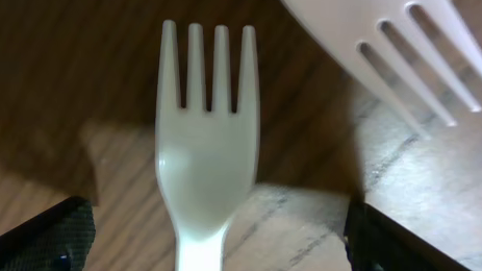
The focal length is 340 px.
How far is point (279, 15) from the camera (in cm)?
7.7
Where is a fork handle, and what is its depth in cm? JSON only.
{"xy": [198, 251], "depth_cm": 10.4}
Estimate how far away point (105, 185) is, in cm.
10.0
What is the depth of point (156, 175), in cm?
9.7
